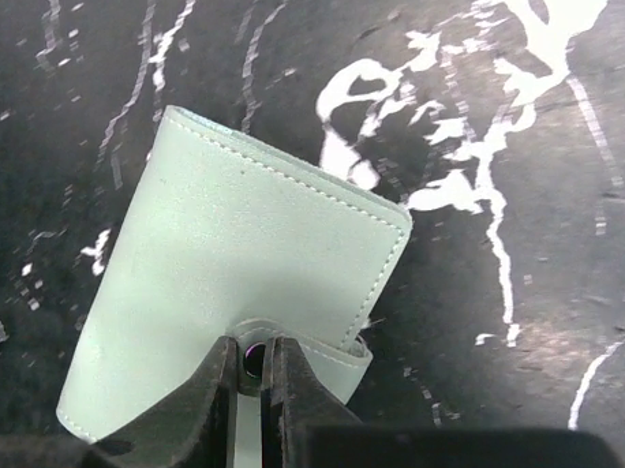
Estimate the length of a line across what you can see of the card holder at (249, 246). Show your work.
Real size ≈ 7.9 cm
Edge pixels: (107, 264), (369, 363)
Apparent size = √((369 - 107)² + (363 - 264)²) = 280 px
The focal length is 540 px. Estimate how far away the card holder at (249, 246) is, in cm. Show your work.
Distance from the camera = focal length × real size / apparent size = 540 × 7.9 / 280 = 15.2 cm
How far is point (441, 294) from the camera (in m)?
0.155
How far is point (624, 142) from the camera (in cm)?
13.4
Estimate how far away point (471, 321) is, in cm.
15.5
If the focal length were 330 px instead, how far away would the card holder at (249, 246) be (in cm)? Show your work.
Distance from the camera = focal length × real size / apparent size = 330 × 7.9 / 280 = 9.3 cm
